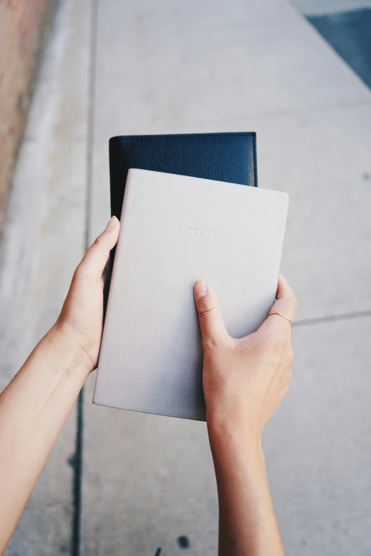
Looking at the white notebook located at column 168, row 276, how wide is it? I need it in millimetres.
about 139 mm
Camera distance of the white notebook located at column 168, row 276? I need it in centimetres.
about 42.5 cm
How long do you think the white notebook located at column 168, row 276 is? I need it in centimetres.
about 21.3 cm
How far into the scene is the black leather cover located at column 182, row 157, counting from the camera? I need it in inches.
about 19.1 in
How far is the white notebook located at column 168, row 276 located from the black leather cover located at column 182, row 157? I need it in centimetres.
about 13.2 cm
